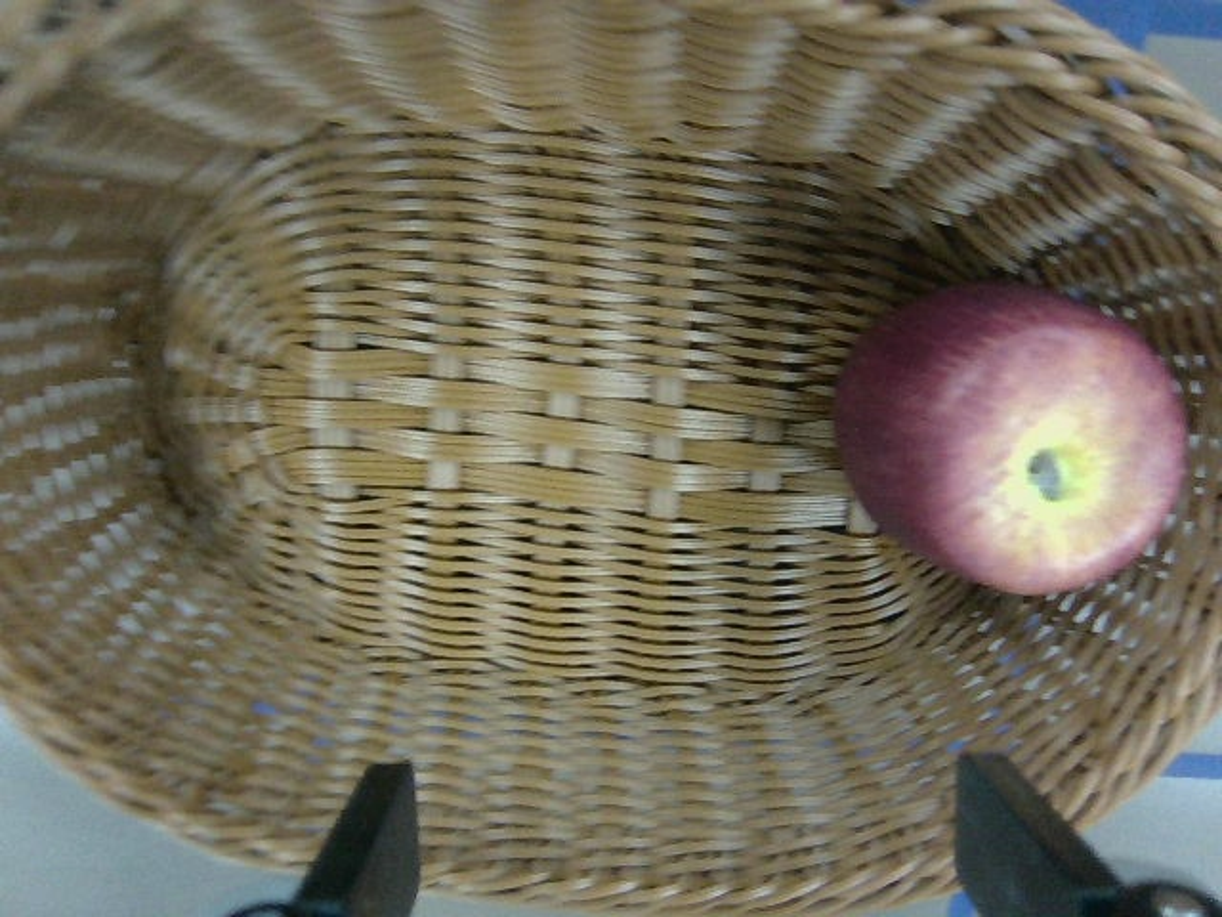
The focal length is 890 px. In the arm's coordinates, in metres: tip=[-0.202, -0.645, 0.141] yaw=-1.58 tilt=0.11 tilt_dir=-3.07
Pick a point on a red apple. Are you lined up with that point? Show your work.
Red apple: at (1012, 425)
Spot straight below the gripper: (649, 560)
Gap right in the image ≈ 0.080 m
Gap up in the image ≈ 0.054 m
Image right, in the arm's axes = (cos(yaw), sin(yaw)) = (cos(-1.58), sin(-1.58)) = (-0.009, -1.000)
Image up, in the arm's axes = (-sin(yaw), cos(yaw)) = (1.000, -0.009)
Move = gap right * image right + gap up * image up = 0.080 * (-0.009, -1.000) + 0.054 * (1.000, -0.009) = (0.053, -0.080) m
New position = tip + move = (-0.202, -0.645) + (0.053, -0.080) = (-0.149, -0.725) m
Length of the move = sqrt(0.053^2 + (-0.080)^2) = 0.096 m
Lined up (within 0.02 m)? 0.096 >= 0.02, so no
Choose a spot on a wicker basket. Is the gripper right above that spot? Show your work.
Wicker basket: at (430, 325)
Spot straight below the gripper: (649, 560)
Gap right in the image ≈ -0.062 m
Gap up in the image ≈ 0.075 m
Image right, in the arm's axes = (cos(yaw), sin(yaw)) = (cos(-1.58), sin(-1.58)) = (-0.009, -1.000)
Image up, in the arm's axes = (-sin(yaw), cos(yaw)) = (1.000, -0.009)
Move = gap right * image right + gap up * image up = -0.062 * (-0.009, -1.000) + 0.075 * (1.000, -0.009) = (0.076, 0.061) m
New position = tip + move = (-0.202, -0.645) + (0.076, 0.061) = (-0.126, -0.584) m
Length of the move = sqrt(0.076^2 + 0.061^2) = 0.097 m
Lined up (within 0.02 m)? 0.097 >= 0.02, so no
